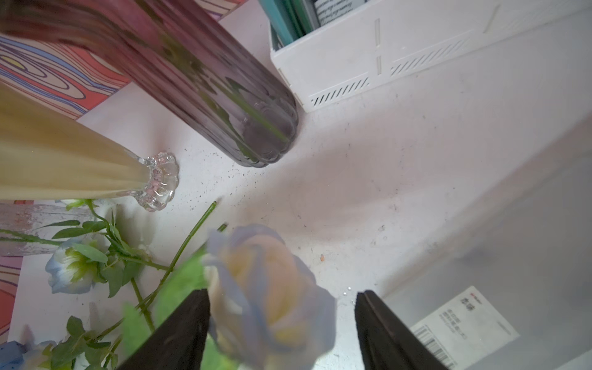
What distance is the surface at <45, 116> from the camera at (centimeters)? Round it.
Around 21 cm.
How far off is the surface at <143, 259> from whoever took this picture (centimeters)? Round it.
The camera is 33 cm from the surface at <143, 259>.
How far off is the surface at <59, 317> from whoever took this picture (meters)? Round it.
0.42 m.
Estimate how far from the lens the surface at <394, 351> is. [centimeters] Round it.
Roughly 6 cm.
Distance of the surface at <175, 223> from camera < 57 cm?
yes
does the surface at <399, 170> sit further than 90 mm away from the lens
yes
